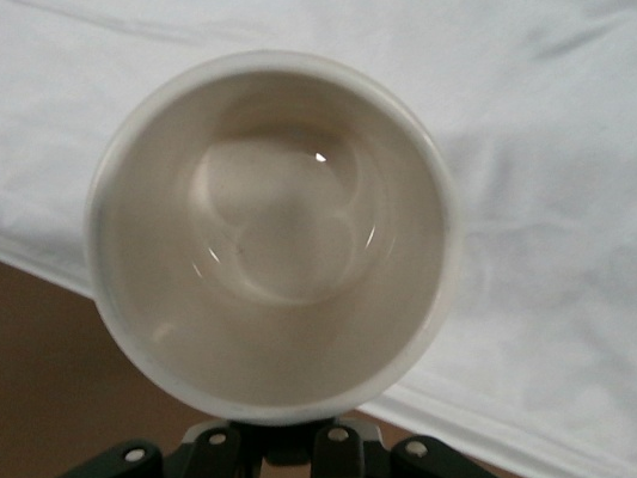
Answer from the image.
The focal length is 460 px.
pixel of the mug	column 275, row 233
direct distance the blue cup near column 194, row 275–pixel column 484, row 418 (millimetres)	Not visible.
